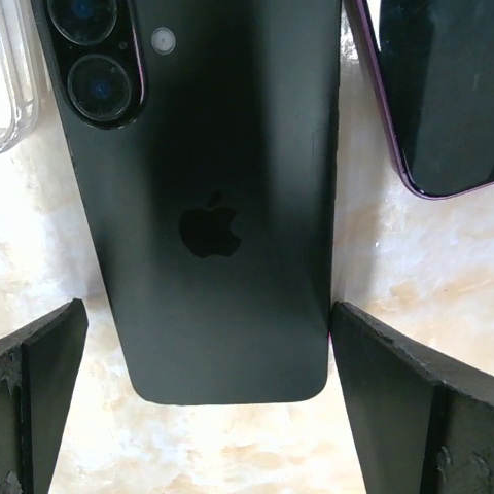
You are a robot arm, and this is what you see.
Distance from the fingertips to the phone @ (196, 81): 7.6 cm.
